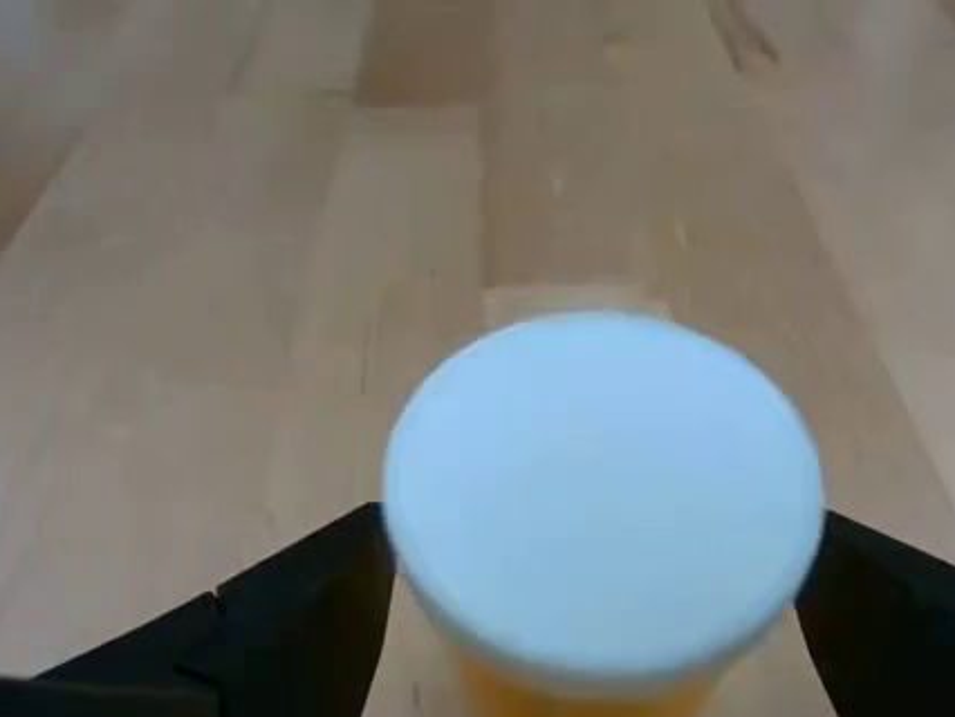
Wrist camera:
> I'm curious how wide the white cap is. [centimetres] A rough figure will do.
4
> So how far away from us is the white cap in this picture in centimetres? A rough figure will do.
7
